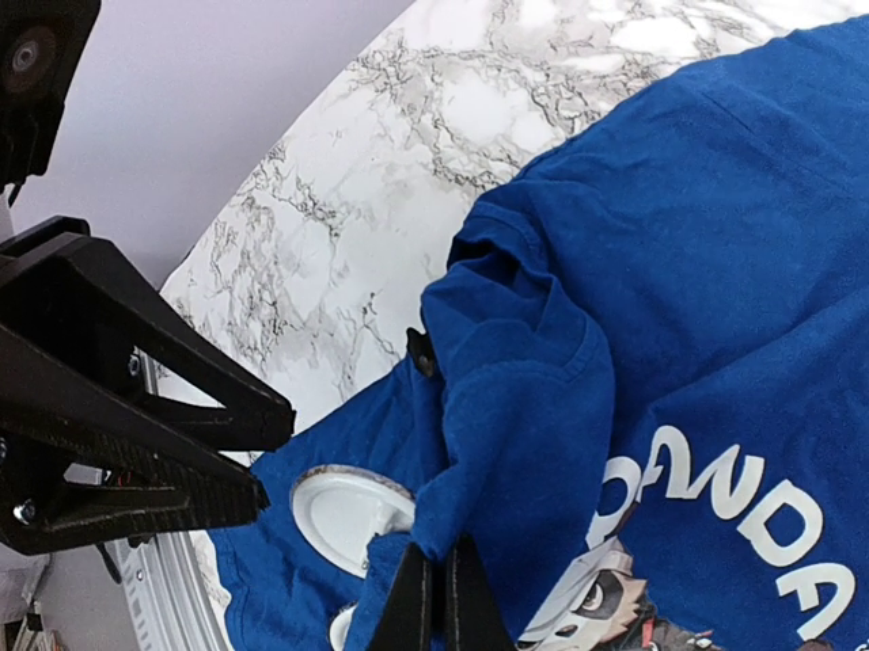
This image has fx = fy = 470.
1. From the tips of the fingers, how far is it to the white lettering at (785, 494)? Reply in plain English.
12.8 cm, roughly.
